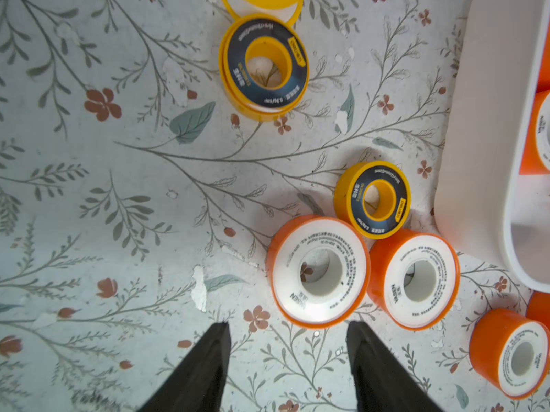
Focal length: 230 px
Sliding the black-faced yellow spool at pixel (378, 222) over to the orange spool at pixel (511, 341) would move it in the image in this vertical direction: down.
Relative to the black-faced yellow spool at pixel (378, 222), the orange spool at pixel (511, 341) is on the right in the image.
